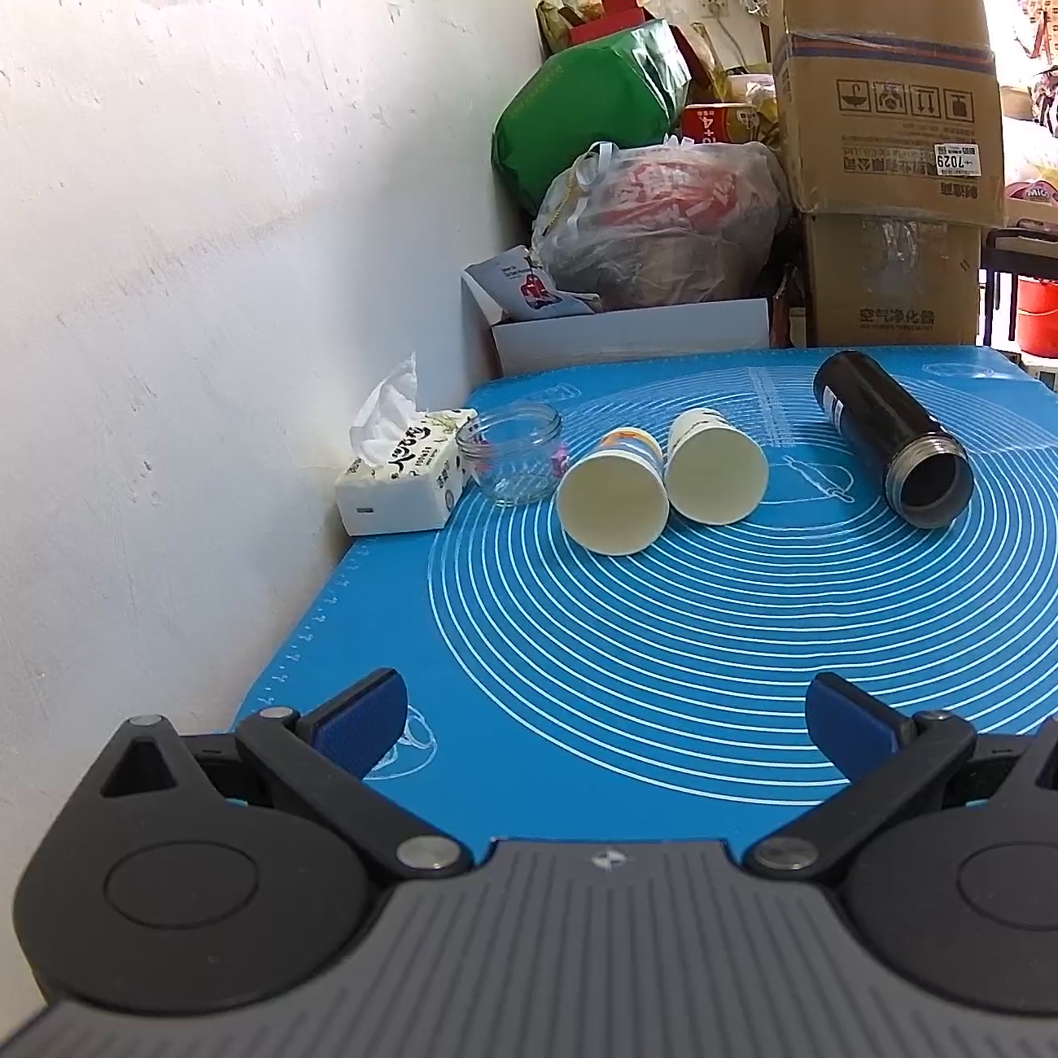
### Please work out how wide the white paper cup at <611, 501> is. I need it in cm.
7.7 centimeters

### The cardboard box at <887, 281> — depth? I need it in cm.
68.2 centimeters

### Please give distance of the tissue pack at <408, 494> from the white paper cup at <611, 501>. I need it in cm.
16.2 centimeters

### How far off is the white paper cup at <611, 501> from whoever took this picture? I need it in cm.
37.0 centimeters

